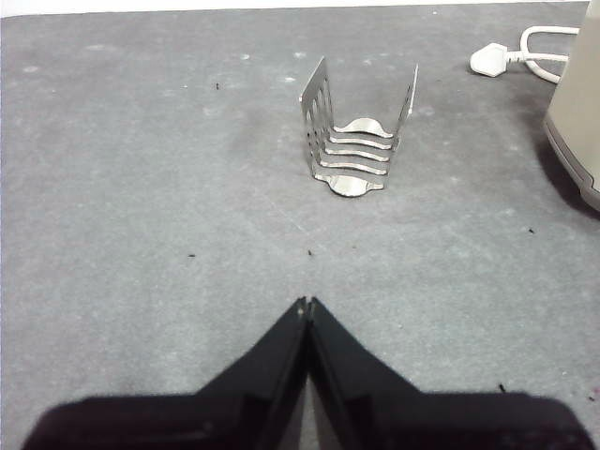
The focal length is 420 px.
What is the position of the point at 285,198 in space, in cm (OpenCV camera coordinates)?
(-1.5, -1.9, 30.1)

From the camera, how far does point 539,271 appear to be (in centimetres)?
25.1

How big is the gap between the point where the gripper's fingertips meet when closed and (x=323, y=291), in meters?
0.106

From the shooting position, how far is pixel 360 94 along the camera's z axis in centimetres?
42.8

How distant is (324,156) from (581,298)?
19.7 centimetres

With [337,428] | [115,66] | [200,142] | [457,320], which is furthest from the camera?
[115,66]

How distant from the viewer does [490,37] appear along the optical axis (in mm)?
554

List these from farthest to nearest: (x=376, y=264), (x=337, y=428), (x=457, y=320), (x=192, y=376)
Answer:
(x=376, y=264) → (x=457, y=320) → (x=192, y=376) → (x=337, y=428)

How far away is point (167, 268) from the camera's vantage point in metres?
0.250

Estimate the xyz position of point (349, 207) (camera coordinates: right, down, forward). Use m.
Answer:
(0.029, -0.012, 0.293)

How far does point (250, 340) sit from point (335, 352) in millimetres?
129

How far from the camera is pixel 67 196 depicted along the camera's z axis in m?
0.301

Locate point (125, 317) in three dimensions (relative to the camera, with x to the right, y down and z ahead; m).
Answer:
(-0.096, 0.048, 0.225)

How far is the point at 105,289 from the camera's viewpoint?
0.239 m

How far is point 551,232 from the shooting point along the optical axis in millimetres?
276

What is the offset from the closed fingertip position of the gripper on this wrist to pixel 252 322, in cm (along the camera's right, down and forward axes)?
(-2.8, 2.4, 9.0)

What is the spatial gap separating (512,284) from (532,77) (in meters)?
0.317

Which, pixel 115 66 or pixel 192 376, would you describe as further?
pixel 115 66

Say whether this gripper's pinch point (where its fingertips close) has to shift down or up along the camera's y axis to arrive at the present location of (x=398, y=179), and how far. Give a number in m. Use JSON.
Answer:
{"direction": "up", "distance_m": 0.061}

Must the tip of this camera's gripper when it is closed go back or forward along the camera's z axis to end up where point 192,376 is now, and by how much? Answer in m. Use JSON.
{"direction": "forward", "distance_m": 0.068}

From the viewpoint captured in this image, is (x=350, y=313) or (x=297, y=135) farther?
(x=297, y=135)

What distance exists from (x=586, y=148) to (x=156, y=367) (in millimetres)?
293

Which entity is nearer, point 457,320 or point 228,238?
point 457,320

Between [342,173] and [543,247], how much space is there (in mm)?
142

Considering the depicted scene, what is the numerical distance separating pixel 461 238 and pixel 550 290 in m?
0.057

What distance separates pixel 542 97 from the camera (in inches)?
16.72

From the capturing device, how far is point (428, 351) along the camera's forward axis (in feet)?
0.691
